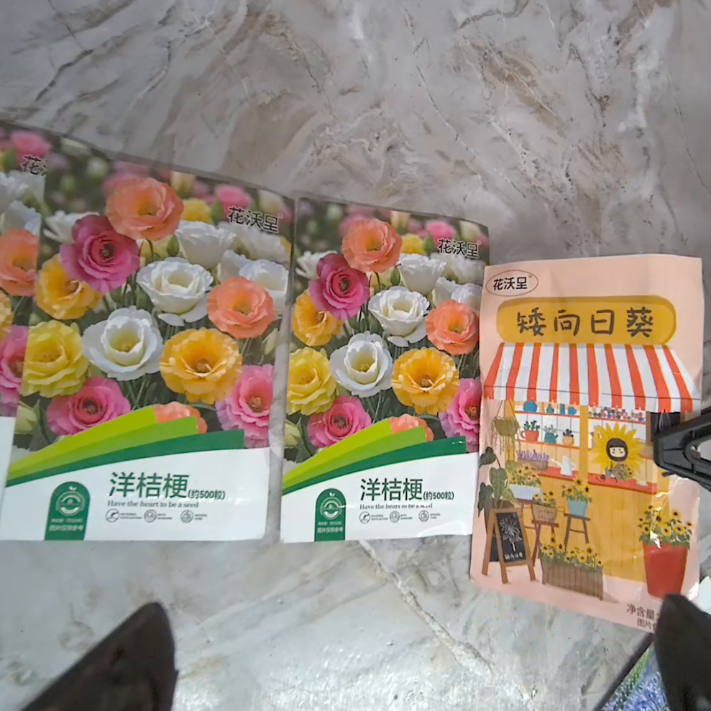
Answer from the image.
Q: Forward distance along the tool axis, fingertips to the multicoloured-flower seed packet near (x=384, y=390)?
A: 6.7in
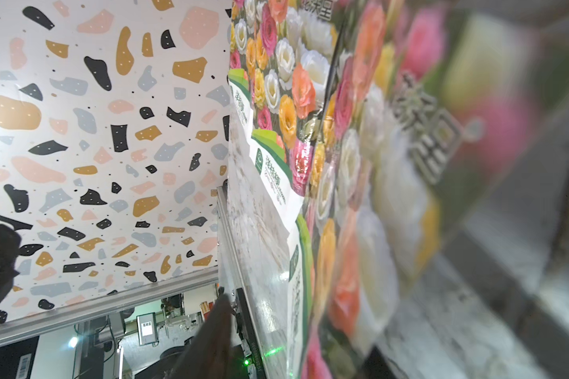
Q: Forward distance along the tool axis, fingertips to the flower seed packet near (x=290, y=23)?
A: 5.0in
